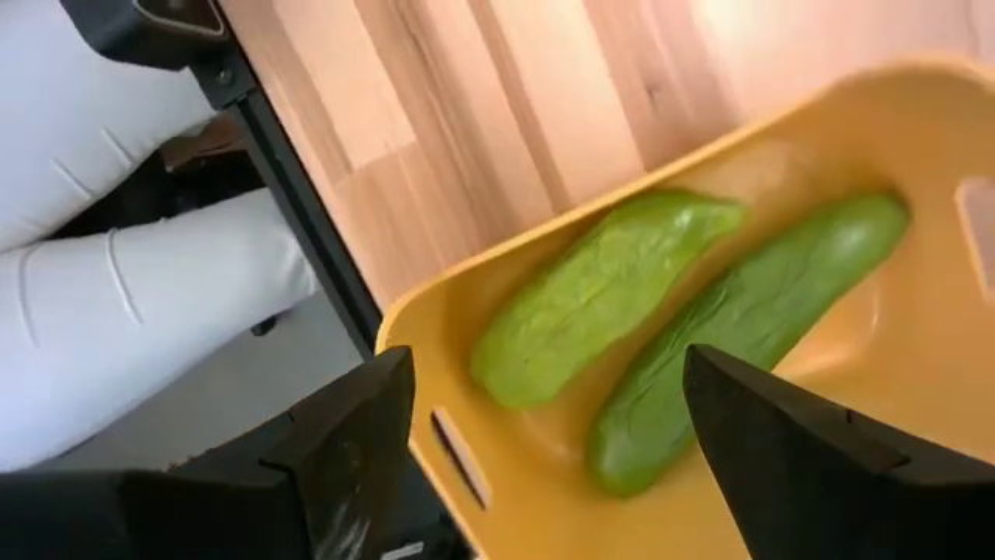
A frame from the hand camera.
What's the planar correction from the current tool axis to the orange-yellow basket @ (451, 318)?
3.4 cm to the left, 3.8 cm down
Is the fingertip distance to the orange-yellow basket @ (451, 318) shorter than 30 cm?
yes
